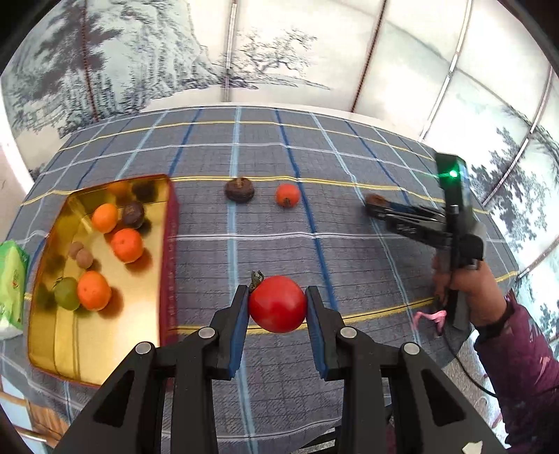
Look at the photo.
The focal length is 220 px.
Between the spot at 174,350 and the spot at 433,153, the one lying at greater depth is the spot at 433,153.
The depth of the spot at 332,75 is 60.6 cm.
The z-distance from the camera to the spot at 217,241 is 24.6 cm.
